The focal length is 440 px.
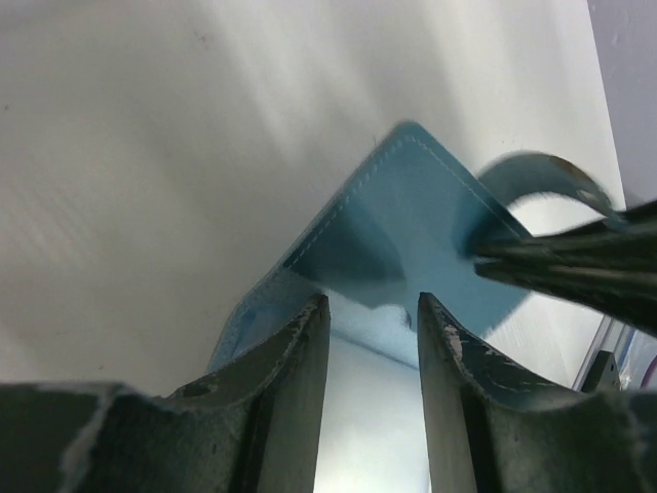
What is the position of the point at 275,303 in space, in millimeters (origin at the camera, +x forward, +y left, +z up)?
(145, 16, -18)

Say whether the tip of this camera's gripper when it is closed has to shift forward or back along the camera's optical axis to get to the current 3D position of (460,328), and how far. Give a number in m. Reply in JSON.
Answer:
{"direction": "back", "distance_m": 0.042}

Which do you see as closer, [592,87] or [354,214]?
[354,214]

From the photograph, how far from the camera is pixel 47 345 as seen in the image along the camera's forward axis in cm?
11.5

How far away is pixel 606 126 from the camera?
1.160 feet

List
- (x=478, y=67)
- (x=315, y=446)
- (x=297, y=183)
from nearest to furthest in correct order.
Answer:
(x=315, y=446), (x=297, y=183), (x=478, y=67)

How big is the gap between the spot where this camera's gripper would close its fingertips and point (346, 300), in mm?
9

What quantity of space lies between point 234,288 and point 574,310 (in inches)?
11.16

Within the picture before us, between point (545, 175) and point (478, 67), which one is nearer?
point (545, 175)

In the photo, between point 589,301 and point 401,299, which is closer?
point 589,301

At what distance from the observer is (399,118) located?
0.190 meters

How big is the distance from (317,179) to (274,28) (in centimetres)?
5.2

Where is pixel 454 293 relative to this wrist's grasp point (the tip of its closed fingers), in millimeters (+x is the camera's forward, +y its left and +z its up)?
(6, -30, 2)

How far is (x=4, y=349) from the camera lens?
110mm

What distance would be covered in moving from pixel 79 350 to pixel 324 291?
0.068 metres

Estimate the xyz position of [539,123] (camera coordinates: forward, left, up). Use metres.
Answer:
(0.273, -0.137, 0.080)

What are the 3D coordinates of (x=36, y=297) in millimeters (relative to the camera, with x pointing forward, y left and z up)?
(113, 69, -12)

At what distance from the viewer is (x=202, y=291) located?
13.8 centimetres

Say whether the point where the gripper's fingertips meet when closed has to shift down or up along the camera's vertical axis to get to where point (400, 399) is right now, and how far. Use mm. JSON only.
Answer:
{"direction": "down", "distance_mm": 49}

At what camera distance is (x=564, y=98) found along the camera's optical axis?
0.973 ft

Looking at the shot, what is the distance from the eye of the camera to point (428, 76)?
0.202 metres

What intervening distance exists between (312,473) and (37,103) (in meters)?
0.110

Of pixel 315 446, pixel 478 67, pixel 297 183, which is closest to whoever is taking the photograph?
pixel 315 446

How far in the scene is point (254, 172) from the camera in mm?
148

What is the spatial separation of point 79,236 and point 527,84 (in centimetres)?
25.4

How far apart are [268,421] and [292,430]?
18 mm

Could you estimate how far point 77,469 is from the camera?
0.032 meters
